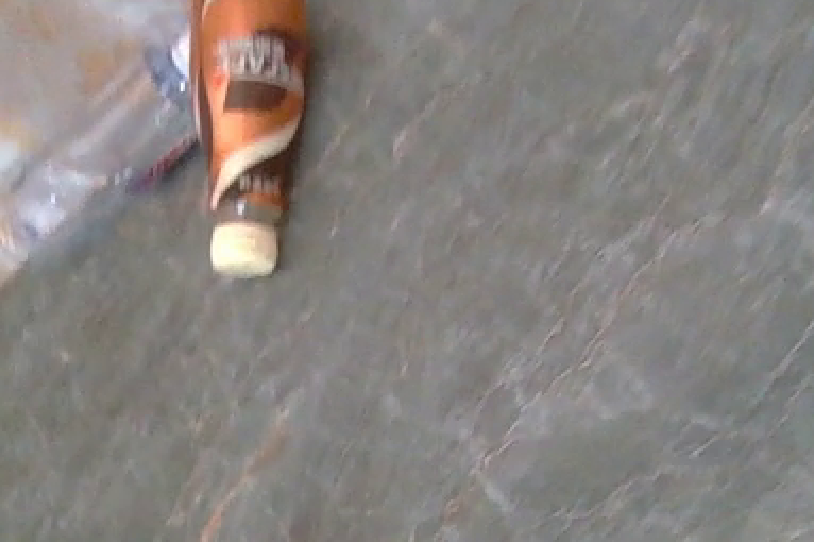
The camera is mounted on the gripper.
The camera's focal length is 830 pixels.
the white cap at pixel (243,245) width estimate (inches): 1.3
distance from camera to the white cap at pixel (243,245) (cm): 40.6
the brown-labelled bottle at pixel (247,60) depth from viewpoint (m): 0.407
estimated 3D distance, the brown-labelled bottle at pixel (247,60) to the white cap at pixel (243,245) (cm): 9.1
